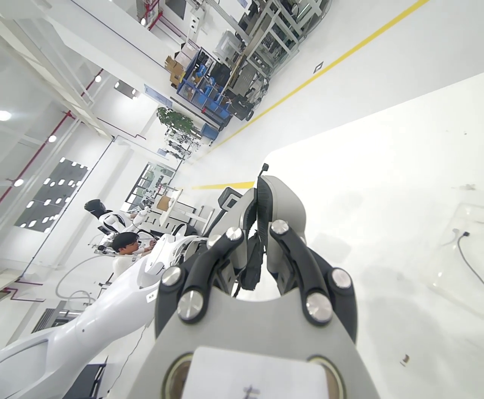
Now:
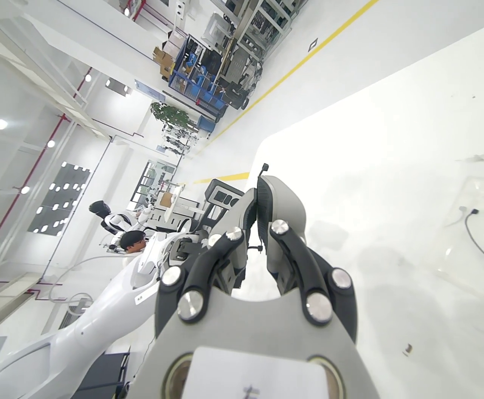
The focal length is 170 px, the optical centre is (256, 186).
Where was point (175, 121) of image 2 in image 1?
[179, 127]
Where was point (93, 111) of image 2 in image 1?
[98, 110]
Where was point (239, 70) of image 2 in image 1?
[246, 84]
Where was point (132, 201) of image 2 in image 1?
[127, 202]
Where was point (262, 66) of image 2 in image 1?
[269, 82]
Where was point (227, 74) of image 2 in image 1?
[235, 86]
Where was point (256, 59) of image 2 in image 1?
[263, 75]
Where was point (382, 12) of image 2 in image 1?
[383, 44]
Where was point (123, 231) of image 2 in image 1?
[116, 232]
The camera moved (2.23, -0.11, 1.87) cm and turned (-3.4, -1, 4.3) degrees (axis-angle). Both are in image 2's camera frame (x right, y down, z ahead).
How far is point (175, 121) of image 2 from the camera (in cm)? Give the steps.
Same point in image 1: (179, 127)
Lens distortion: small
With the camera's turn undone = (179, 127) rotated by (3.4, 1, -4.3) degrees = (176, 122)
Disparity in x = 176 - 175 = 1 px, too small to triangulate
Depth by eye ~ 501.4 cm
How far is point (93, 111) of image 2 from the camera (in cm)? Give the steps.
Same point in image 1: (98, 110)
Lens distortion: small
With the camera's turn undone = (98, 110) rotated by (3.4, 1, -4.3) degrees = (94, 111)
Disparity in x = 94 - 93 = 1 px, too small to triangulate
Depth by eye ~ 517.5 cm
